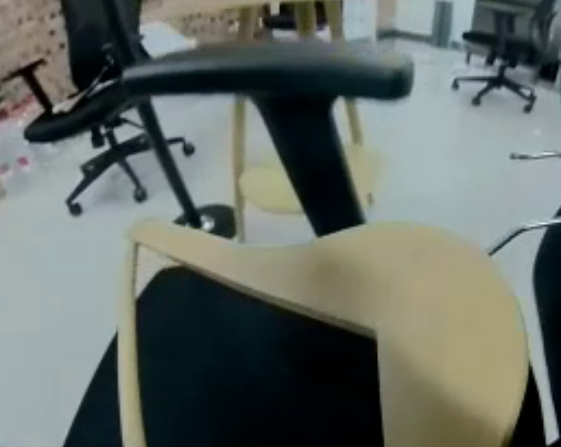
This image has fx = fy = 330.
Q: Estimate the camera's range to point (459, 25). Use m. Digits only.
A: 5.74
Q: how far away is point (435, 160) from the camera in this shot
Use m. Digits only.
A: 2.65
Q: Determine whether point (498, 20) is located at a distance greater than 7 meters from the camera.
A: no
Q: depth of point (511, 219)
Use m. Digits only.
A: 1.89
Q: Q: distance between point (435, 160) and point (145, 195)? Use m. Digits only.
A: 2.43
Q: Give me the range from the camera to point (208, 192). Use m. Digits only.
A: 2.86
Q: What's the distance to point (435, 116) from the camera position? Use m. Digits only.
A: 3.39
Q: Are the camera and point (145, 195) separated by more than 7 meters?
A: no
